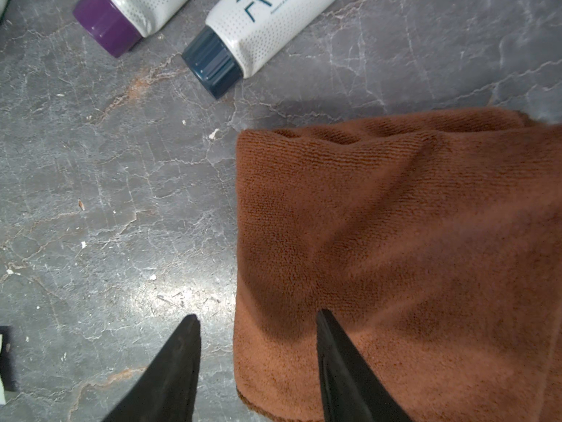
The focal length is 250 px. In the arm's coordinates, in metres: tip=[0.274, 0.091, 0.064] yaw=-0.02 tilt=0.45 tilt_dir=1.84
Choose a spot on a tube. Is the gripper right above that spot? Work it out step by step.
Tube: at (260, 15)
Spot straight below the gripper: (266, 302)
Offset right in the image ~ -0.003 m
Offset up in the image ~ 0.126 m
Image right, in the arm's axes = (cos(yaw), sin(yaw)) = (cos(-0.02), sin(-0.02)) = (1.000, -0.020)
Image up, in the arm's axes = (-sin(yaw), cos(yaw)) = (0.020, 1.000)
Move = offset right * image right + offset up * image up = -0.003 * (1.000, -0.020) + 0.126 * (0.020, 1.000) = (0.000, 0.126) m
New position = tip + move = (0.274, 0.091) + (0.000, 0.126) = (0.274, 0.217) m
Length of the move = sqrt(0.000**2 + 0.126**2) = 0.126 m
Lined up (within 0.02 m)? 0.126 >= 0.02, so no
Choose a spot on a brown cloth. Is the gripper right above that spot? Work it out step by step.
Brown cloth: at (418, 223)
Spot straight below the gripper: (266, 302)
Offset right in the image ~ 0.070 m
Offset up in the image ~ 0.039 m
Image right, in the arm's axes = (cos(yaw), sin(yaw)) = (cos(-0.02), sin(-0.02)) = (1.000, -0.020)
Image up, in the arm's axes = (-sin(yaw), cos(yaw)) = (0.020, 1.000)
Move = offset right * image right + offset up * image up = 0.070 * (1.000, -0.020) + 0.039 * (0.020, 1.000) = (0.071, 0.038) m
New position = tip + move = (0.274, 0.091) + (0.071, 0.038) = (0.345, 0.129) m
Length of the move = sqrt(0.071**2 + 0.038**2) = 0.081 m
Lined up (within 0.02 m)? 0.081 >= 0.02, so no
